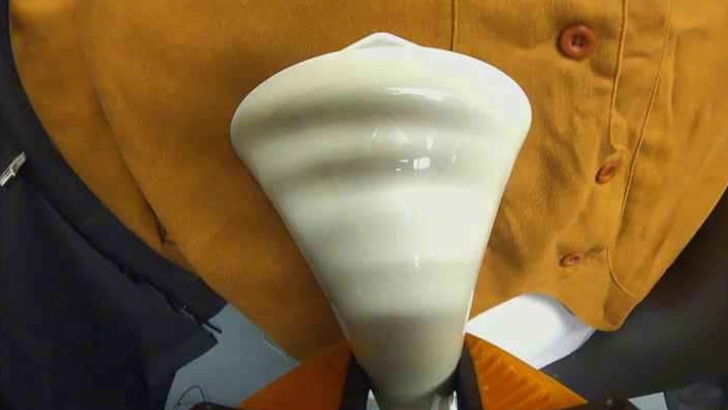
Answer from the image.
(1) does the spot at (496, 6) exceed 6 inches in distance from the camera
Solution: no
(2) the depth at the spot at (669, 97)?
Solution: approx. 113 millimeters
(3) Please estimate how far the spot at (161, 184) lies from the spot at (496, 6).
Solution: approx. 146 millimeters
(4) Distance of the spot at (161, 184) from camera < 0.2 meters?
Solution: yes
